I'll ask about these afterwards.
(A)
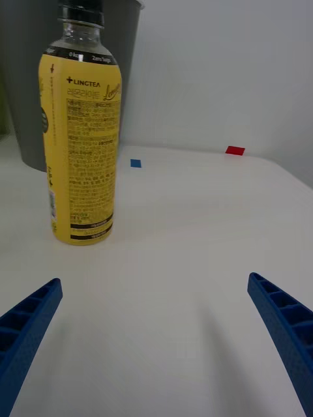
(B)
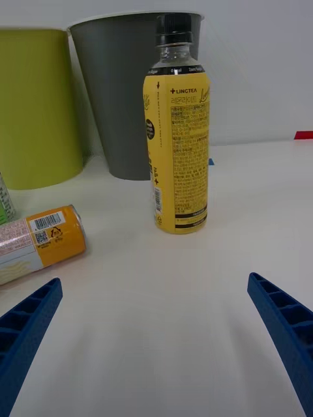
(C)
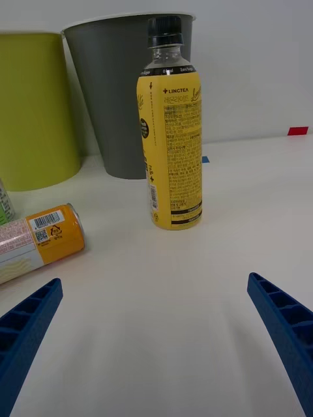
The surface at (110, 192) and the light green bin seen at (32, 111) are 16.9 centimeters apart.
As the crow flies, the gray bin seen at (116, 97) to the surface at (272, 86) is 35.8 centimeters.
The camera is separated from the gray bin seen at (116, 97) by 36.6 centimeters.
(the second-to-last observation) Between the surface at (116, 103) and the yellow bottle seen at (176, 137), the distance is 17.8 centimeters.
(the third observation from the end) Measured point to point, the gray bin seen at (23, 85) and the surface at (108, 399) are 34.1 centimeters apart.
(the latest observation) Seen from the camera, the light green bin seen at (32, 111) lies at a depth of 38.6 centimeters.
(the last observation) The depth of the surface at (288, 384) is 15.1 centimeters.
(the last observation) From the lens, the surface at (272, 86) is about 53.4 centimeters away.
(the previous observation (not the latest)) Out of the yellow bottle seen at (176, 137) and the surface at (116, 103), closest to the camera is the yellow bottle seen at (176, 137).
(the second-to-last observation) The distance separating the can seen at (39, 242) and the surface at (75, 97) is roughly 35.2 centimeters.
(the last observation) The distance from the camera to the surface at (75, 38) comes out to 34.1 centimeters.
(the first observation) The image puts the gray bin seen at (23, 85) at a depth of 31.3 centimeters.
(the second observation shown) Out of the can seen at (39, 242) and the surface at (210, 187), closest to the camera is the can seen at (39, 242).
